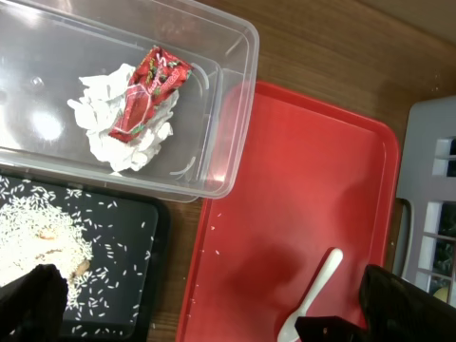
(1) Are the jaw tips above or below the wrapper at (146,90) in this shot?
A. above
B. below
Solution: B
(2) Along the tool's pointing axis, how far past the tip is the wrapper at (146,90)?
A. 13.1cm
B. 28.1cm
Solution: B
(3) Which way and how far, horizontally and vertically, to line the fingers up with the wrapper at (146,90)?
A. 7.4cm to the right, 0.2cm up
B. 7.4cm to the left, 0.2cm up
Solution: B
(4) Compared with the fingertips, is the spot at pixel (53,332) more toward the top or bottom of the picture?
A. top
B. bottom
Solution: B
